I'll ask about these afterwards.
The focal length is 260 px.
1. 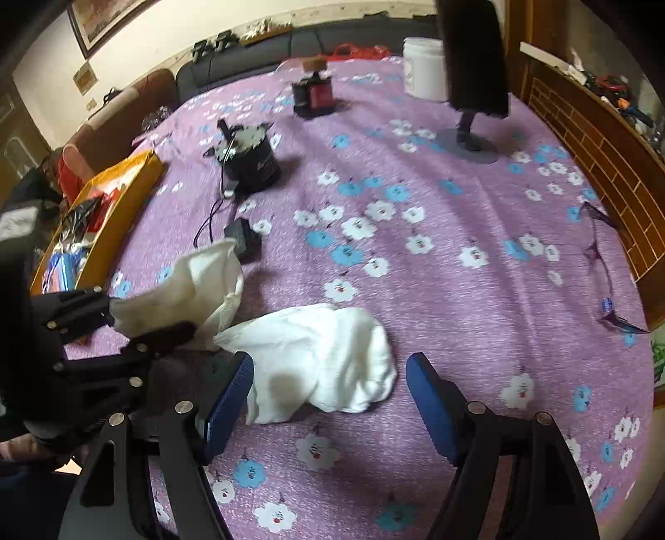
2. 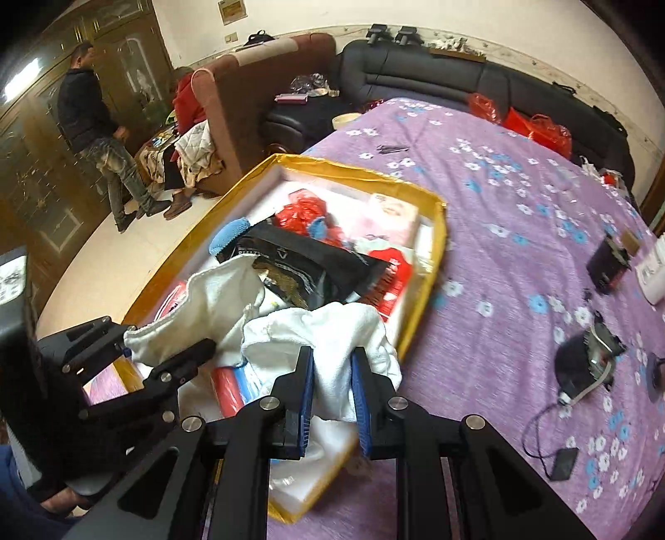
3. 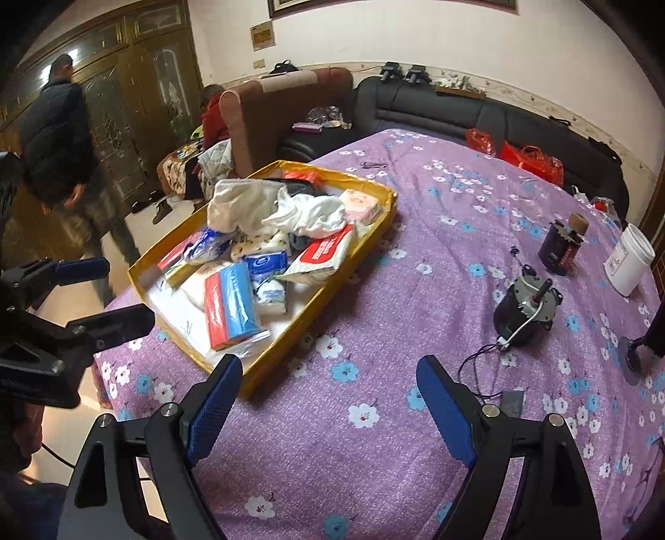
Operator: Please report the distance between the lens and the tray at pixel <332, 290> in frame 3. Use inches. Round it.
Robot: 10 in
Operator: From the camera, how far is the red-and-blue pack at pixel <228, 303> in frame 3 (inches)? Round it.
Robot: 9 in
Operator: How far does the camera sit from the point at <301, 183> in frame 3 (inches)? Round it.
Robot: 14 in
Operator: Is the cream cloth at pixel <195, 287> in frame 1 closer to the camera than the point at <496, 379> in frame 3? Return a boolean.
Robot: true
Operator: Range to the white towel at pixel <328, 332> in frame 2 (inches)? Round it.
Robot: 5 in
